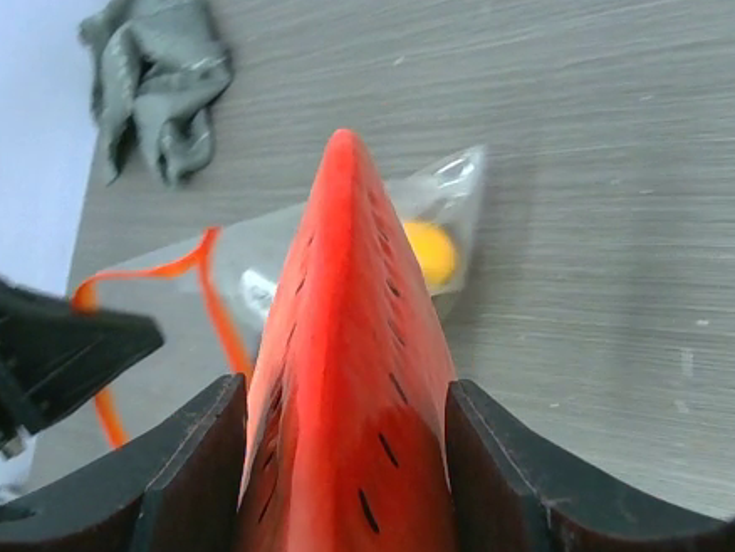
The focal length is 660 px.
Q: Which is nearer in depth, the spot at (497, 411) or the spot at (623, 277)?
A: spot at (497, 411)
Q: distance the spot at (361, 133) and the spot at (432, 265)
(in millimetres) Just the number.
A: 185
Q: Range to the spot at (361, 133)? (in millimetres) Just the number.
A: 581
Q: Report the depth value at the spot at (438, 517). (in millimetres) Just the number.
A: 117
